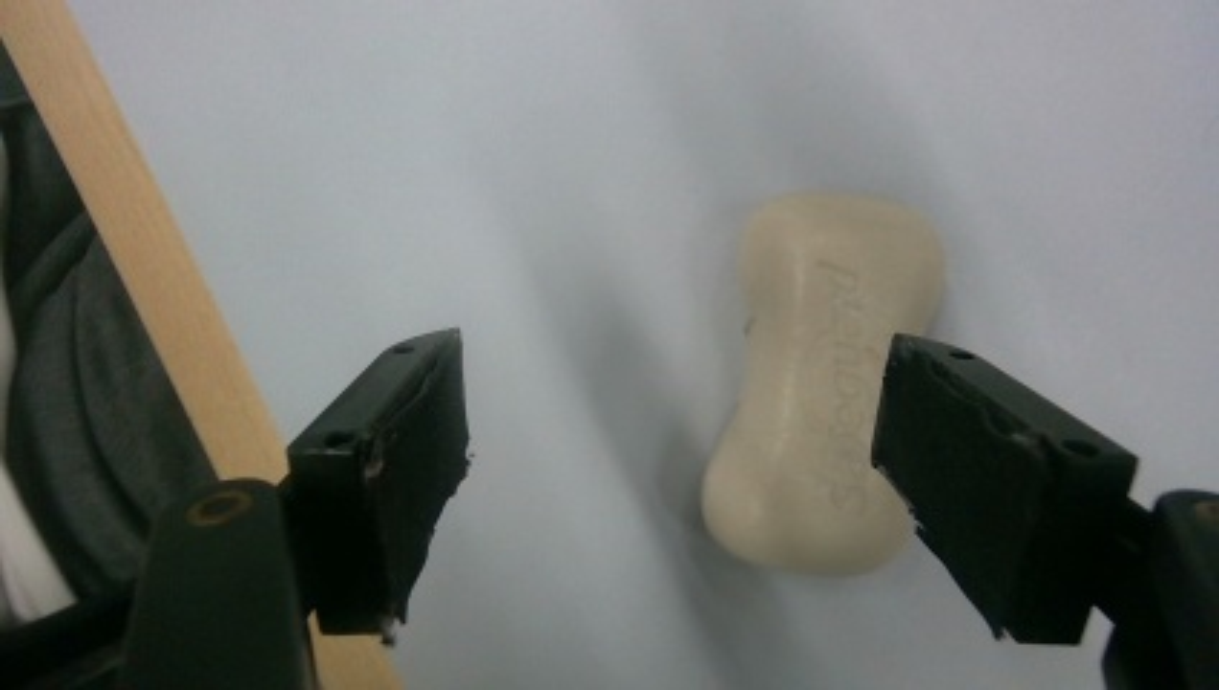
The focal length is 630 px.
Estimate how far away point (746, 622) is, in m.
0.18
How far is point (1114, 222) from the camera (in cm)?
17.4
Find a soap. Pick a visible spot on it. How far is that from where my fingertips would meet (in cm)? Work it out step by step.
Where the fingertips would meet: pixel (657, 381), depth ≈ 11.2 cm
Soap: pixel (806, 510), depth ≈ 14.4 cm
Forward = object depth - fingertip depth = 14.4 - 11.2 = 3.2 cm
Right of the fingertips ≈ 3.7 cm
Down from the fingertips ≈ 3.2 cm
Distance = √(forward² + right² + down²) = √(3.2² + 3.7² + 3.2²) = 5.8 cm
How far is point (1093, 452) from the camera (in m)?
0.07
